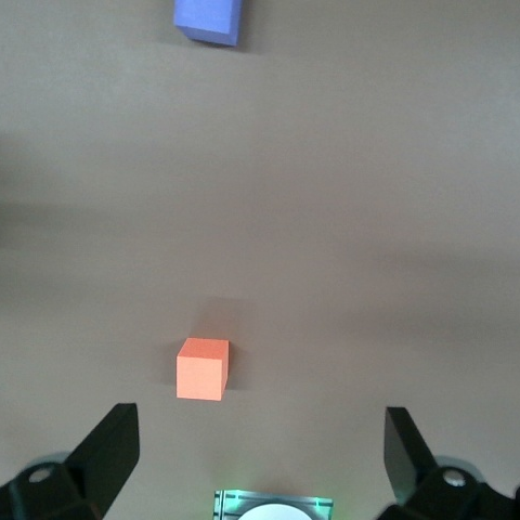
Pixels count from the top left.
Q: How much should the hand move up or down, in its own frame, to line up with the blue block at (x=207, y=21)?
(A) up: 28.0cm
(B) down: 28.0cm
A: A
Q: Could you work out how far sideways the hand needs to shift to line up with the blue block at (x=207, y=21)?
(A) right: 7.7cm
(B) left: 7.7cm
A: B
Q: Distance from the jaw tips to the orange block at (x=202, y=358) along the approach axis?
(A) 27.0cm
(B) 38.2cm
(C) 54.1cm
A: B
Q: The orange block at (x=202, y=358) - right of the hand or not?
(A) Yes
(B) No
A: B
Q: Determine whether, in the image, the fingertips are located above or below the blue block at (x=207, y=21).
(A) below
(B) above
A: A
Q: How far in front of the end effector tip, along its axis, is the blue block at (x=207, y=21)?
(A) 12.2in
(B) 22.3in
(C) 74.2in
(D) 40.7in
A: A
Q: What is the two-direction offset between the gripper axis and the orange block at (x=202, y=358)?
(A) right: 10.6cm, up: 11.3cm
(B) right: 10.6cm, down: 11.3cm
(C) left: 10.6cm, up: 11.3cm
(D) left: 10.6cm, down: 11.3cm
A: D
